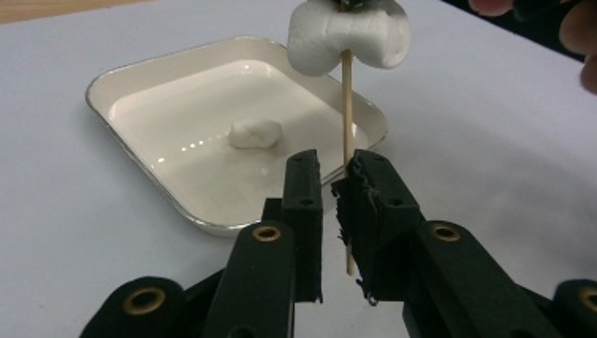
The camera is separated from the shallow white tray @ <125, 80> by 230mm.
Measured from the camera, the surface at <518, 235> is 205mm away.
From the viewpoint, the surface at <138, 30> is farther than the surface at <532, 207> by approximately 76mm.
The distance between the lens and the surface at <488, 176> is 237mm.
